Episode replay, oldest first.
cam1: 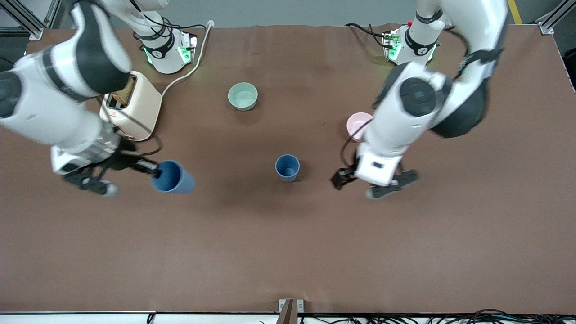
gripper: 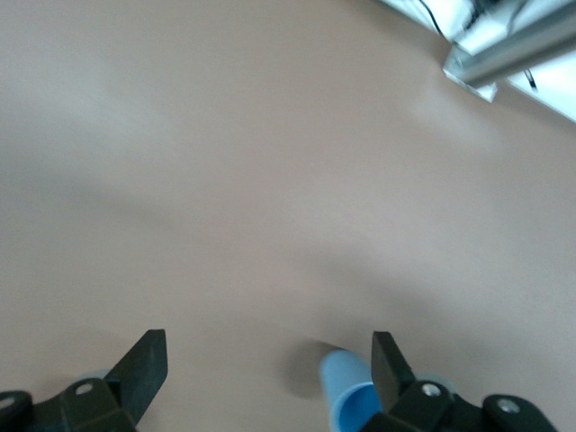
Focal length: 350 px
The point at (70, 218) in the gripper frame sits 411 mm from the camera.
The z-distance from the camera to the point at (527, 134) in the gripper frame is 482 mm.
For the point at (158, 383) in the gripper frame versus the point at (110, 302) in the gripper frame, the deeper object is the point at (110, 302) in the gripper frame.
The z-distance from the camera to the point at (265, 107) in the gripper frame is 432 mm.
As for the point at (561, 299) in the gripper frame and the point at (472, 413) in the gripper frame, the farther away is the point at (561, 299) in the gripper frame.
